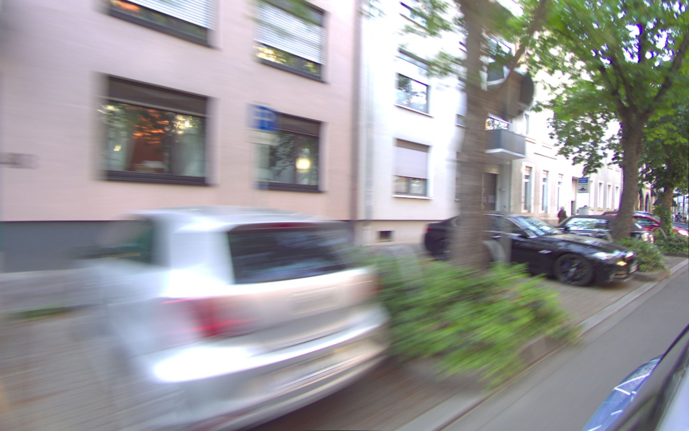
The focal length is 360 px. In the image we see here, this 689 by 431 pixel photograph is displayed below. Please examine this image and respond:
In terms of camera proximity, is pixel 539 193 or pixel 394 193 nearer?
pixel 394 193

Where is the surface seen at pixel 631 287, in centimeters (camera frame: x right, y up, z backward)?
(584, -147, -714)

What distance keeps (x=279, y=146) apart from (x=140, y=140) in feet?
15.9

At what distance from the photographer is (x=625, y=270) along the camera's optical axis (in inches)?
271

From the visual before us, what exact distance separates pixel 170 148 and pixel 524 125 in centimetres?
1752

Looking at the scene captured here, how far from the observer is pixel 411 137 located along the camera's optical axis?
12.6m

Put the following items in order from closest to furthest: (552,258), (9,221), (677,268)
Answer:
(9,221) → (552,258) → (677,268)

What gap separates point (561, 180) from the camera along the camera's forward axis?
23.0 meters

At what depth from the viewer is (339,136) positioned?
10415 mm

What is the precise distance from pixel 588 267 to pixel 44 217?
1025cm

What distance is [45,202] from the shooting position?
6.20 metres

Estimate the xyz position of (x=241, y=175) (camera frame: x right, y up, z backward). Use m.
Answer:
(-2.34, 0.84, -8.51)

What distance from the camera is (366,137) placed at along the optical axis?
11108 mm

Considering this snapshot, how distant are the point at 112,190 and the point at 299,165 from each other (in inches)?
175

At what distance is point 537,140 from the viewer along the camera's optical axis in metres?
19.6

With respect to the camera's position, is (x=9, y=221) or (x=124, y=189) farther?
(x=124, y=189)

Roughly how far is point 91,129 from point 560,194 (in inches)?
952

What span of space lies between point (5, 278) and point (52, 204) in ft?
4.40

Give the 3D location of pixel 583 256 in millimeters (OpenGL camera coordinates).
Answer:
(4881, -866, -7138)

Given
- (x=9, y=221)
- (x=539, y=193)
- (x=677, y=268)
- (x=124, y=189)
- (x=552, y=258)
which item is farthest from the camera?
(x=539, y=193)

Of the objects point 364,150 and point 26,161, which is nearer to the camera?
point 26,161

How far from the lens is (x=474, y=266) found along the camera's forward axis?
8929 mm

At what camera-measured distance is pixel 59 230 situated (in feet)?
20.8
